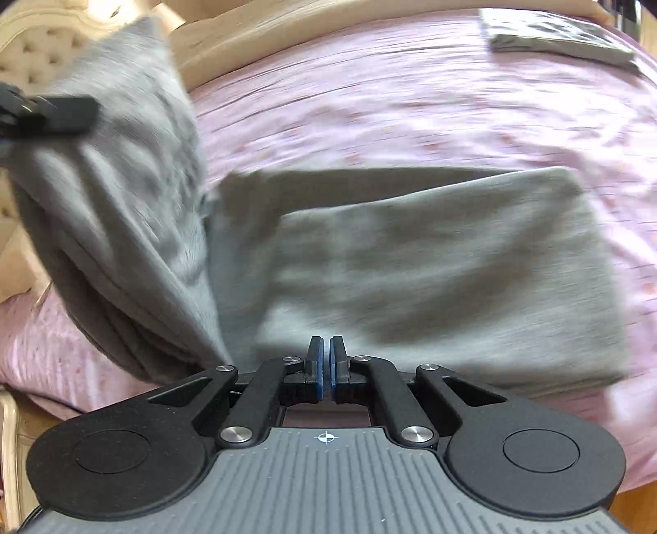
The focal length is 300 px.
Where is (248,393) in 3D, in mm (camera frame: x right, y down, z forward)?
(-20, 31, 74)

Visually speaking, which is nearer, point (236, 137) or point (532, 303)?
point (532, 303)

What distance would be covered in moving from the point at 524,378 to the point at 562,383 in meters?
0.03

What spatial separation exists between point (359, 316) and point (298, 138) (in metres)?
0.25

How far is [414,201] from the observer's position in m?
0.22

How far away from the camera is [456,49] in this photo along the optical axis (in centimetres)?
35.6

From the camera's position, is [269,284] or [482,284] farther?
[269,284]

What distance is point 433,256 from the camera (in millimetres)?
197

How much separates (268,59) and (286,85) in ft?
0.79

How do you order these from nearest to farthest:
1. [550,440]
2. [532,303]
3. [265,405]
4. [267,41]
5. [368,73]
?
[550,440]
[265,405]
[532,303]
[368,73]
[267,41]

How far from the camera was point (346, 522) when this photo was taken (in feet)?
0.12

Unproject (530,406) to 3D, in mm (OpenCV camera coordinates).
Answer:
(51, 33, 59)

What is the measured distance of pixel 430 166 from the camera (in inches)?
9.16

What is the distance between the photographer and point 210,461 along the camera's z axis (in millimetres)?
49

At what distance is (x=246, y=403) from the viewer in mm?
70

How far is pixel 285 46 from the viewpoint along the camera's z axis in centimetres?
58.8

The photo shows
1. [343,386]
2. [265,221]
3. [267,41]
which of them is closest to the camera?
[343,386]

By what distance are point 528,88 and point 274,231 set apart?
0.35 metres

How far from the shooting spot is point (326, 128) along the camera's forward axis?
1.111 ft

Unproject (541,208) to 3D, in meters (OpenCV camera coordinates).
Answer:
(0.167, -0.051, 0.190)

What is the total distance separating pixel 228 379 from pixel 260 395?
14 mm

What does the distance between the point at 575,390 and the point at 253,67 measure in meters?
0.79

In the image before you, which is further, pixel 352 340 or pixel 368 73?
pixel 368 73
